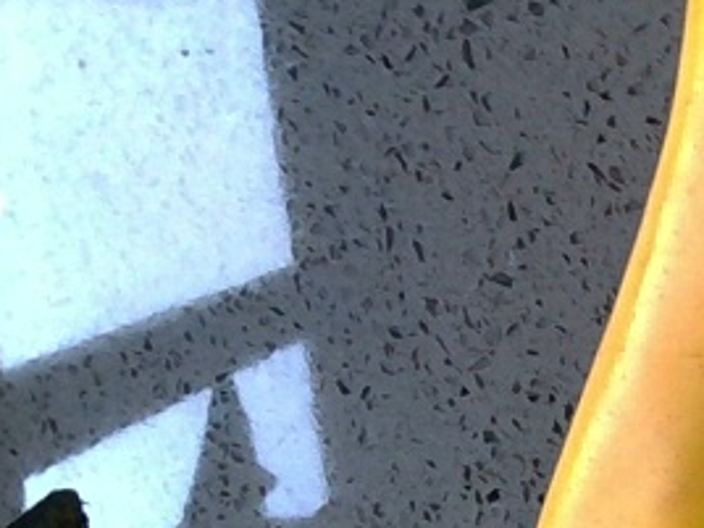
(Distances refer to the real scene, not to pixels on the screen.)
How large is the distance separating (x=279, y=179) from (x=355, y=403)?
4.0 centimetres

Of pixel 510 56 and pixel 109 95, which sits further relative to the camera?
pixel 109 95

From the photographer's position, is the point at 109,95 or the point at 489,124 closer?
the point at 489,124

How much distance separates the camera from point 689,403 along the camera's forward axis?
0.110 m

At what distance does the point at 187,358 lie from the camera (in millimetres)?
195

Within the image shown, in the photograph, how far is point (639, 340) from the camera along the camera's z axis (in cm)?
11.4

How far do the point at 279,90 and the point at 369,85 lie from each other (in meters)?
0.017

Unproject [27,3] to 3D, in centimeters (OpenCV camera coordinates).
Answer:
(-5.8, -4.7, 19.6)

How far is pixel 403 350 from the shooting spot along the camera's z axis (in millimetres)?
171

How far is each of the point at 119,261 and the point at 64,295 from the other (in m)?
0.017

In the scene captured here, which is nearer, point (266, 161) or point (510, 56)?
point (510, 56)

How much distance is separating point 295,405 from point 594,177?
6.8cm

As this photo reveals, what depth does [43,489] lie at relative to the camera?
22.3 cm

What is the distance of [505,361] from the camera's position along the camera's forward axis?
16.1 centimetres

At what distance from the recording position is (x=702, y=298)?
0.351 feet

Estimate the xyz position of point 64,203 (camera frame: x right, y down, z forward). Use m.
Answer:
(-0.054, -0.011, 0.202)

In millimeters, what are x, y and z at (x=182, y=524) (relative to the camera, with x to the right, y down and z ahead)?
(-32, 50, 204)

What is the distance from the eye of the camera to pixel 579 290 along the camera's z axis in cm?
15.3

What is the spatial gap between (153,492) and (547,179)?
0.339 ft

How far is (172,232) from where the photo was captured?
19.0 cm
